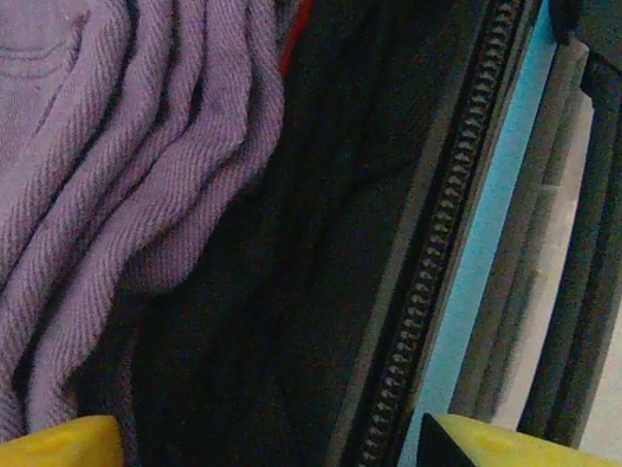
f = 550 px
The distance from the fingertips to the handle located at (603, 181) is 7.1 cm.
The lateral and vertical move bringing the gripper in line with the zipper located at (450, 223) is 3.0 cm to the right and 3.4 cm up.
From the lens, the zipper located at (450, 223) is about 9.2 cm away.
